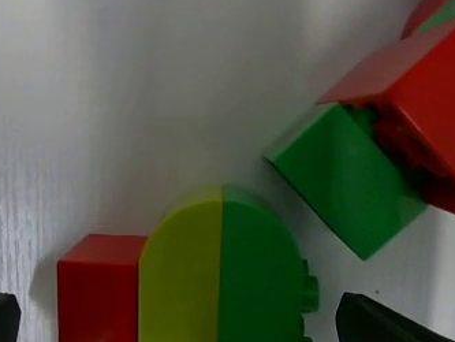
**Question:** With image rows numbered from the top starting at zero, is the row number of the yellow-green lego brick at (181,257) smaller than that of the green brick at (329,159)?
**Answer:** No

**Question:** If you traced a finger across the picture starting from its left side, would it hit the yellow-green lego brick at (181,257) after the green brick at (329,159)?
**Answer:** No

